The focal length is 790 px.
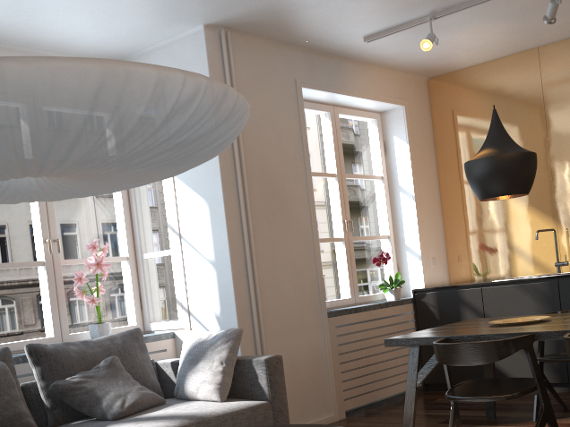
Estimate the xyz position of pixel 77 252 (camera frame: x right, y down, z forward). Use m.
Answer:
(-13.79, 2.64, 52.72)

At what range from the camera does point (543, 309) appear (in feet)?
19.7

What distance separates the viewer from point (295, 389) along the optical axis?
5460mm

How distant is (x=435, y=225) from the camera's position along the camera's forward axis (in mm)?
7238

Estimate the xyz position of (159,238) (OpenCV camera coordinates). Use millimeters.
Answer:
(-9251, 1867, 58367)

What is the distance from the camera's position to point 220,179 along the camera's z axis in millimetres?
5220

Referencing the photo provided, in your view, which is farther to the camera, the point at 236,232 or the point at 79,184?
the point at 236,232

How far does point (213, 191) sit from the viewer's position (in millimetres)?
5258

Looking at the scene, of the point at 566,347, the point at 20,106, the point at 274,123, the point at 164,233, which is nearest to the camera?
the point at 20,106

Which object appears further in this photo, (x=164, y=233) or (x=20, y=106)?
(x=164, y=233)

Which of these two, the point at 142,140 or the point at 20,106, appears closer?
the point at 20,106

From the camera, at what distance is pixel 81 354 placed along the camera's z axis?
14.9 ft

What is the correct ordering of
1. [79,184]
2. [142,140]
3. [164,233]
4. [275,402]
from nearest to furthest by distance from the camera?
[142,140] < [79,184] < [275,402] < [164,233]

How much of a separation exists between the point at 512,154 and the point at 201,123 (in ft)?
8.65

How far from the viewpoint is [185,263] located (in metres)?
5.45

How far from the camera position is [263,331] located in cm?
525

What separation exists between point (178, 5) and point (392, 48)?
6.78 ft

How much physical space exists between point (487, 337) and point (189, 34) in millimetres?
2804

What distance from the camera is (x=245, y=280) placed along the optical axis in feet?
17.2

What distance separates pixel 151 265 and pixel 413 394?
1113 inches

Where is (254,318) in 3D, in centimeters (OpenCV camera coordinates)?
(-21, 69, 522)

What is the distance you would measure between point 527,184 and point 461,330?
2.97ft

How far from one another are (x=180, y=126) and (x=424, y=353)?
489 cm
